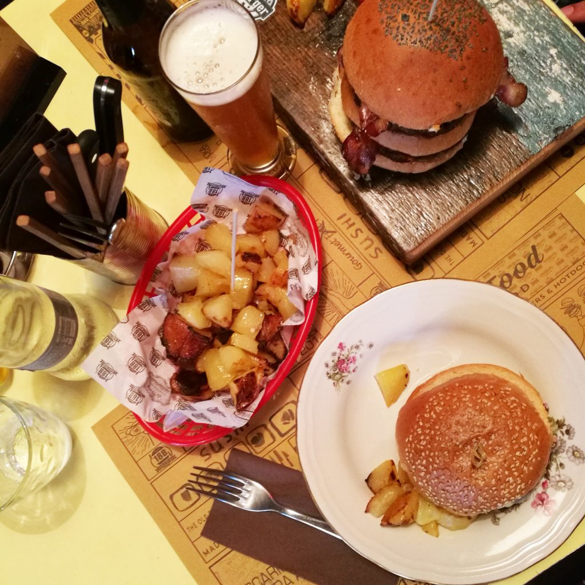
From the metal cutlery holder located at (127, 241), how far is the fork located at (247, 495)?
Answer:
22.1 centimeters
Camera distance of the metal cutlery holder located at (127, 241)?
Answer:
58.9 centimeters
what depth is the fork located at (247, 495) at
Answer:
60.8 centimeters
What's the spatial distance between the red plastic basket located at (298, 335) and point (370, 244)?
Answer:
10.6 centimeters
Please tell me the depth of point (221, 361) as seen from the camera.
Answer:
59.5 centimeters
